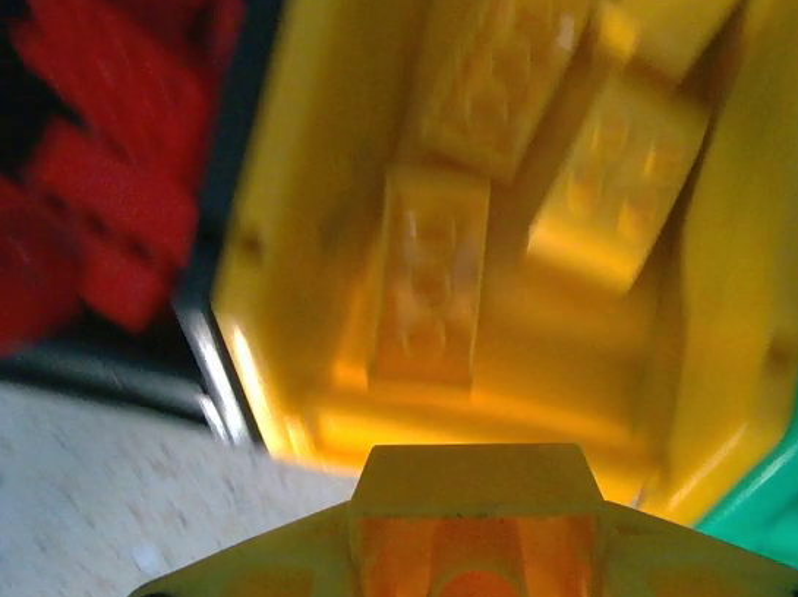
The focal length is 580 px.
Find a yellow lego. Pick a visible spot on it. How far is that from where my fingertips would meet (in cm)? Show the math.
Where the fingertips would meet: pixel (479, 531), depth ≈ 9.3 cm
Yellow lego: pixel (492, 92), depth ≈ 17.6 cm
Ahead = object depth − fingertip depth = 17.6 − 9.3 = 8.3 cm
Right of the fingertips ≈ 0.5 cm
Down from the fingertips ≈ -10.4 cm
Straight-line distance = √(ahead² + right² + down²) = √(8.3² + 0.5² + (-10.4)²) = 13.3 cm
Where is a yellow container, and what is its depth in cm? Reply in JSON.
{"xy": [668, 378], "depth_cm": 16.5}
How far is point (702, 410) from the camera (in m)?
0.137
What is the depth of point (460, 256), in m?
0.175
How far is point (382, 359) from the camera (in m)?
0.172
